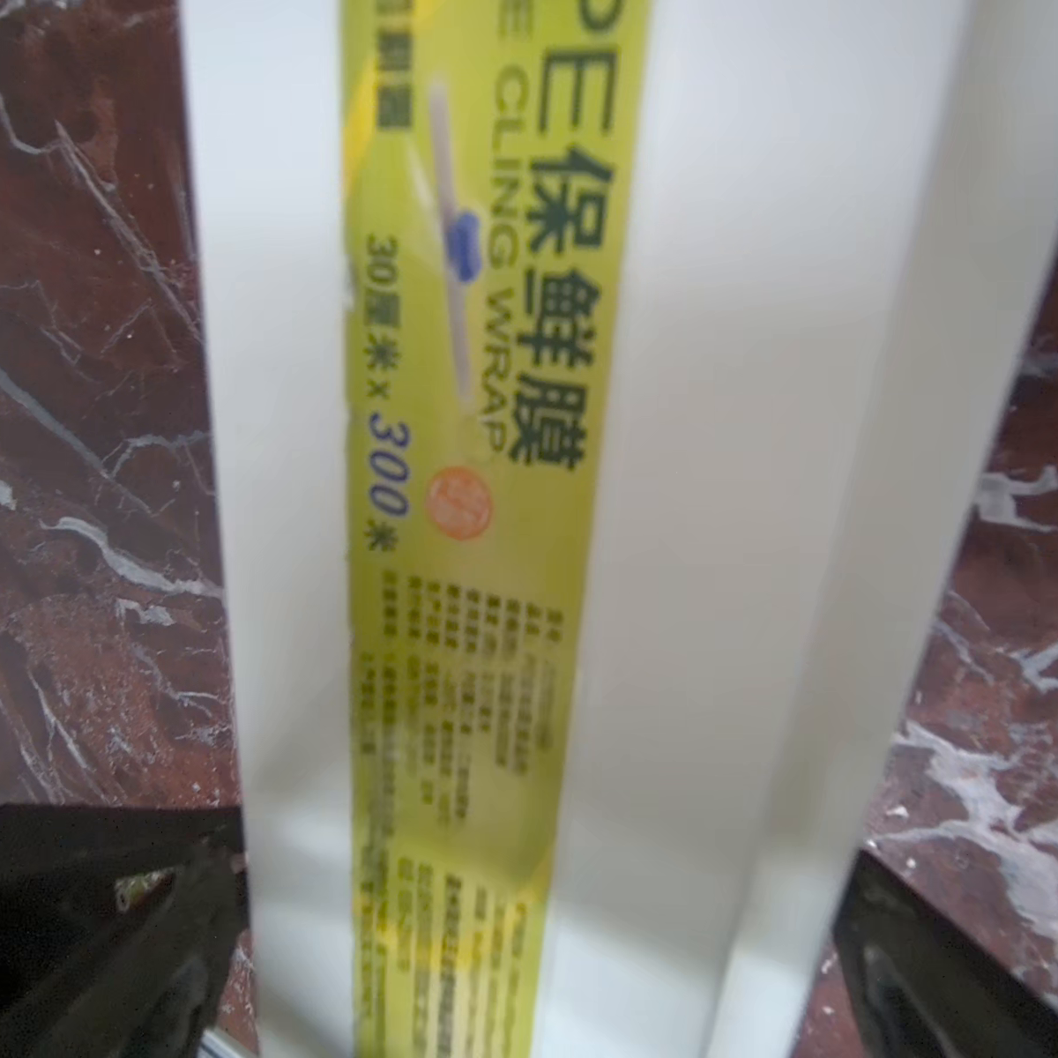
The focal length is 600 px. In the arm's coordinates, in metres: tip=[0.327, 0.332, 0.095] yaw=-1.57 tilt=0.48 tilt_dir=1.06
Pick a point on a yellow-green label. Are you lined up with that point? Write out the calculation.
Yellow-green label: at (489, 90)
Where the gripper would land: (530, 870)
Error right in the image ≈ 0.002 m
Error up in the image ≈ 0.095 m
Image right, in the arm's axes = (cos(yaw), sin(yaw)) = (cos(-1.57), sin(-1.57)) = (0.001, -1.000)
Image up, in the arm's axes = (-sin(yaw), cos(yaw)) = (1.000, 0.001)
Move = error right × image right + error up × image up = 0.002 × (0.001, -1.000) + 0.095 × (1.000, 0.001) = (0.095, -0.002) m
New position = tip + move = (0.327, 0.332) + (0.095, -0.002) = (0.422, 0.330) m
Length of the move = √(0.095² + (-0.002)²) = 0.095 m
Lined up (within 0.02 m)? 0.095 ≥ 0.02, so no
